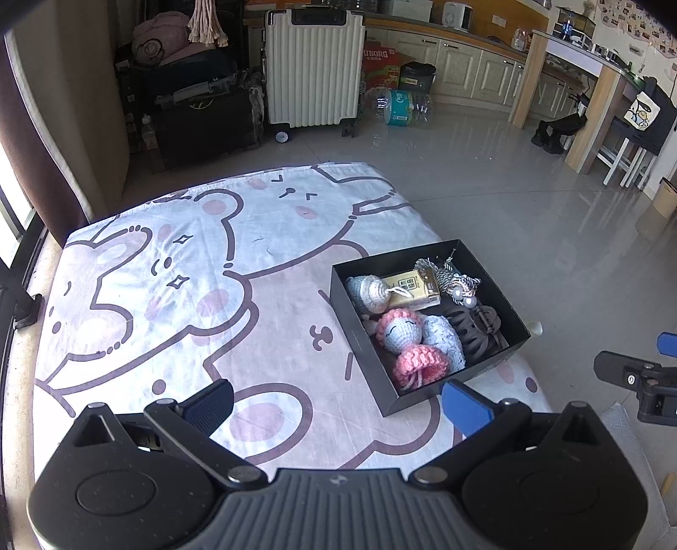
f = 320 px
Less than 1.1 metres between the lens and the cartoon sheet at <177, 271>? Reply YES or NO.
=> YES
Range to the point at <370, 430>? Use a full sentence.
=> The range from the camera to the point at <370, 430> is 0.333 metres.
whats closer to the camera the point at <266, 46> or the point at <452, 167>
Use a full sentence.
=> Comparing how far the point at <266, 46> and the point at <452, 167> are from the camera, the nearer is the point at <266, 46>.
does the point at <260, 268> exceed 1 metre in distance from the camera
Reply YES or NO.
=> NO
